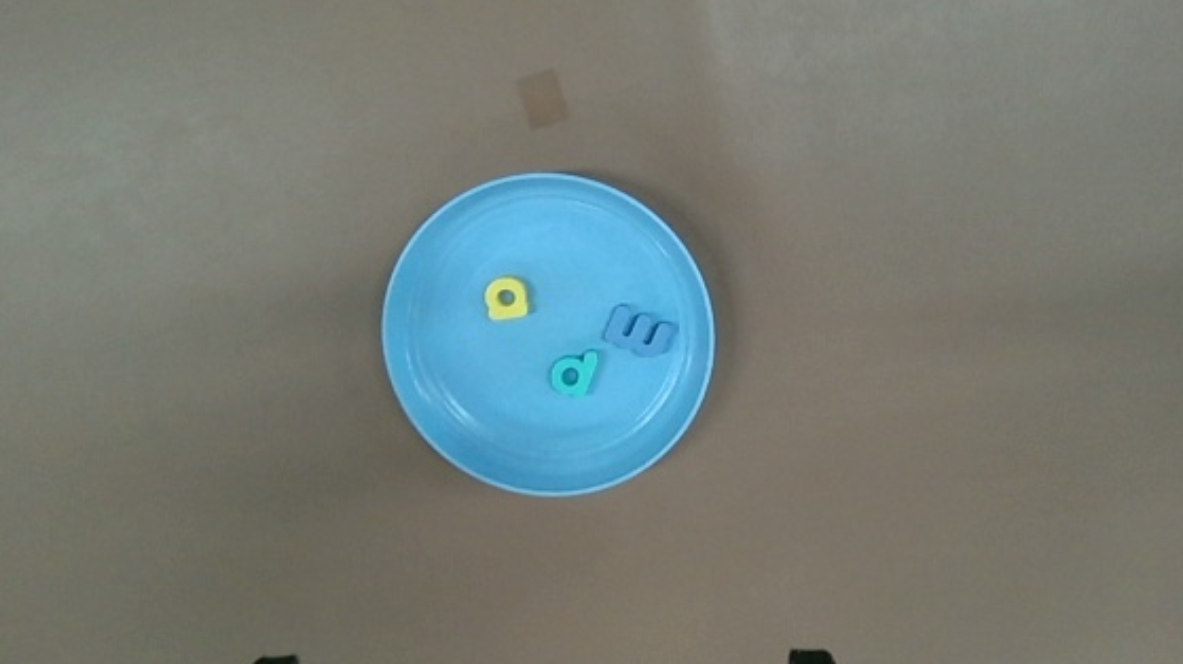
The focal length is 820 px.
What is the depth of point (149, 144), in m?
0.49
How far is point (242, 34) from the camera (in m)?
0.47
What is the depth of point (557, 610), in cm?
56.1
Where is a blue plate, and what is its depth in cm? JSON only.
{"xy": [555, 400], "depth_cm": 51.8}
